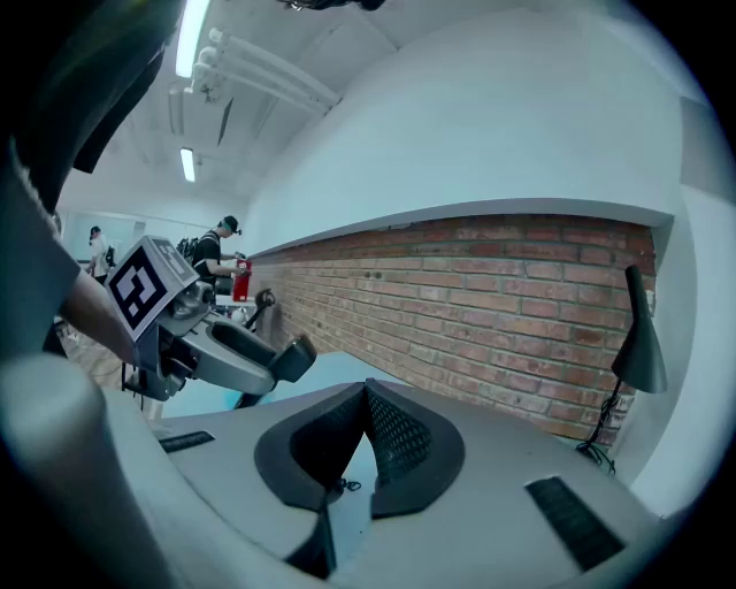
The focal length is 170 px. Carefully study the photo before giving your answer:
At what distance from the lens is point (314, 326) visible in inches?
46.80

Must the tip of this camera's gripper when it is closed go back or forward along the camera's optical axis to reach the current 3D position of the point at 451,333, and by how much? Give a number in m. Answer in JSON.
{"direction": "forward", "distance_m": 0.475}

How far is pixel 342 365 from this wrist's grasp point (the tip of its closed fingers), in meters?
0.738

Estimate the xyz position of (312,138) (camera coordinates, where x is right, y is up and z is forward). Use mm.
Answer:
(-550, 1534, 1334)

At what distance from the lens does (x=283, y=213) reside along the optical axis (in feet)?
4.970

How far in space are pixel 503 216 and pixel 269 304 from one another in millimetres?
1719

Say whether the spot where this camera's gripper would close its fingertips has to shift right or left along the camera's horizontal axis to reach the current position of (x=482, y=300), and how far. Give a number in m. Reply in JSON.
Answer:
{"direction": "right", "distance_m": 0.388}

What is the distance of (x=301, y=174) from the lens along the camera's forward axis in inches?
52.67

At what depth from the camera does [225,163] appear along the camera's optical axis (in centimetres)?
231.5

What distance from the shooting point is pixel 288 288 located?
155.9cm

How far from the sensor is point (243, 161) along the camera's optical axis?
2337 mm

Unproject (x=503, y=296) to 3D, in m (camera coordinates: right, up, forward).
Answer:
(0.431, -0.007, 0.474)

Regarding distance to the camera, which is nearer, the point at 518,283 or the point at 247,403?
the point at 247,403

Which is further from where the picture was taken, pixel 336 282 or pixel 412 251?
pixel 336 282

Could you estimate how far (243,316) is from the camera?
4.665 ft

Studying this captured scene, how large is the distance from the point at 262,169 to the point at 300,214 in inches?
108.03

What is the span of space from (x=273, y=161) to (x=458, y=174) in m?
3.406

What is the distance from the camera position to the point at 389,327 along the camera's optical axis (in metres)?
0.766

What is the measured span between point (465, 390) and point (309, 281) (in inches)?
46.09

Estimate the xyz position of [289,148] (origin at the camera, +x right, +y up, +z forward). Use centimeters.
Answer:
(-108.8, 200.6, 187.0)

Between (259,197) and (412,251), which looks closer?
(412,251)

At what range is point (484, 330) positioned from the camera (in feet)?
1.657

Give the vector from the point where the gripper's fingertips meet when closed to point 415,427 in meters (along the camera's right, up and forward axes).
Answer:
(0.027, -0.003, -0.046)

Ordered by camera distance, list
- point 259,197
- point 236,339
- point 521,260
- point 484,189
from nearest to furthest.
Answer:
1. point 236,339
2. point 484,189
3. point 521,260
4. point 259,197

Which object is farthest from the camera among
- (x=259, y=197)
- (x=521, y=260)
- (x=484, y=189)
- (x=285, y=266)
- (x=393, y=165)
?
(x=259, y=197)

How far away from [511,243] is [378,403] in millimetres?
632

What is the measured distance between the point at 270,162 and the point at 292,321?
9.823 ft
